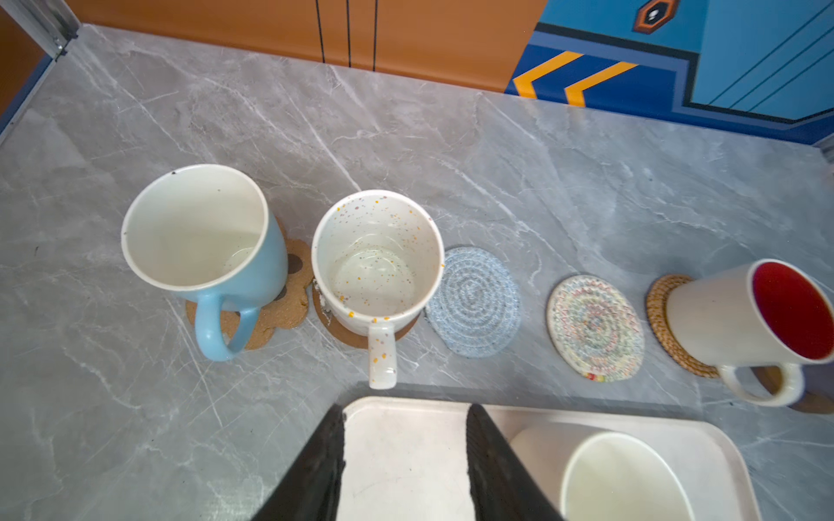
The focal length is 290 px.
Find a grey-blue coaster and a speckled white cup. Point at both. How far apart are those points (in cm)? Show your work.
Grey-blue coaster: pixel (473, 313), depth ≈ 29.5 cm
Speckled white cup: pixel (378, 243), depth ≈ 27.6 cm
Difference across the image ≈ 11.5 cm
Depth difference = 29.5 - 27.6 = 1.9 cm
Distance = sqrt(difference across the image^2 + depth difference^2) = sqrt(11.5^2 + 1.9^2) = 11.7 cm
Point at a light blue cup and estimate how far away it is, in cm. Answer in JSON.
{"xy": [201, 239], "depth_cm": 23.3}
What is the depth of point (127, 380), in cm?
24.2
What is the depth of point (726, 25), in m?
0.365
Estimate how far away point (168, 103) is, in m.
0.342
